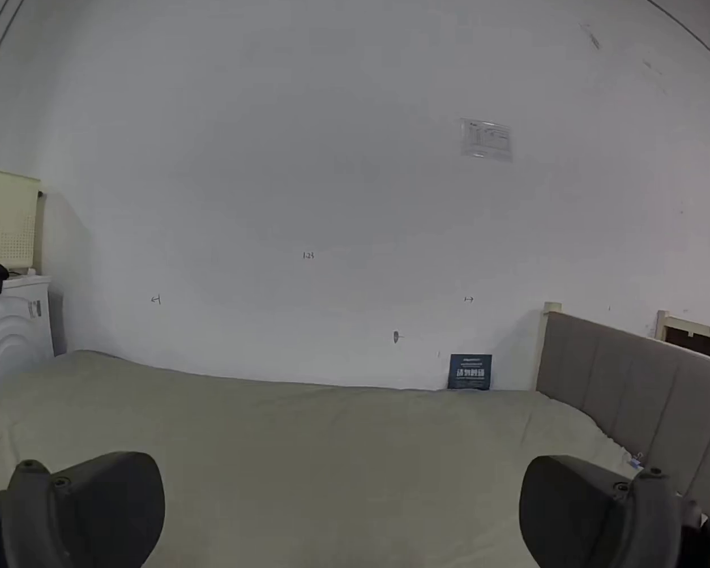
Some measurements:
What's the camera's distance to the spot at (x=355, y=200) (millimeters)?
Around 1156 millimeters.
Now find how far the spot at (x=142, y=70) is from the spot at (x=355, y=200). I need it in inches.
Straight line: 49.3 inches.
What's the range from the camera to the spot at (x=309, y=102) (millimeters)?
Looks like 1129 millimeters.
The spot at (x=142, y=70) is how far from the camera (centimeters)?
It's roughly 110.4 centimeters from the lens.
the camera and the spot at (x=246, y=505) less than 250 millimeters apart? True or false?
False
